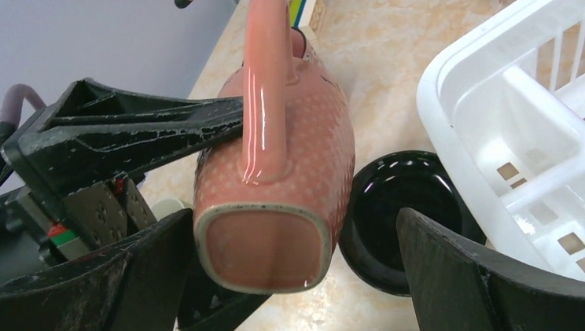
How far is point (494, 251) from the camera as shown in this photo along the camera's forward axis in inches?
3.69

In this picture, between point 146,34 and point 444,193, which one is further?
point 146,34

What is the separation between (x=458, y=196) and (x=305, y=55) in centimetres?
21.3

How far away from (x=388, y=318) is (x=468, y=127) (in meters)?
0.195

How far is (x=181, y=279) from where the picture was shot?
0.131 metres

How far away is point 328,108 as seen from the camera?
0.139 metres

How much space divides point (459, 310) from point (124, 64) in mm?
650

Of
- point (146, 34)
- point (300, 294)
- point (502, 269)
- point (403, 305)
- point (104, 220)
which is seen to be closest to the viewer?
point (502, 269)

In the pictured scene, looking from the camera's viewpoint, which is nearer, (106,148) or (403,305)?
(106,148)

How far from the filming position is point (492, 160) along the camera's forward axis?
0.326 m

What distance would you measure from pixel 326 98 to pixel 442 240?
7.2 centimetres

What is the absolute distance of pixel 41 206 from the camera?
4.57 inches

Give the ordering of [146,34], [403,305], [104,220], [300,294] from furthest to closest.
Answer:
[146,34]
[300,294]
[403,305]
[104,220]

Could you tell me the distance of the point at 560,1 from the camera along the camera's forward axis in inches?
8.75

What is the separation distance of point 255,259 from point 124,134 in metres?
0.062

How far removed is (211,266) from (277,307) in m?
0.287

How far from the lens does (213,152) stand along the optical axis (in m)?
0.128

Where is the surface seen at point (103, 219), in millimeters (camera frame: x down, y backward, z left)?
(22, -137, 75)

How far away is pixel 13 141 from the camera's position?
10.5 cm

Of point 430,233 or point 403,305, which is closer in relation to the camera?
point 430,233

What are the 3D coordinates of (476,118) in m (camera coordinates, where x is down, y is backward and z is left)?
(-0.040, -0.283, -0.157)

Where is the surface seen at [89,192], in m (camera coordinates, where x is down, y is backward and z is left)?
(0.010, -0.135, 0.079)

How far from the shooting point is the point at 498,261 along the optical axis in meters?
0.086
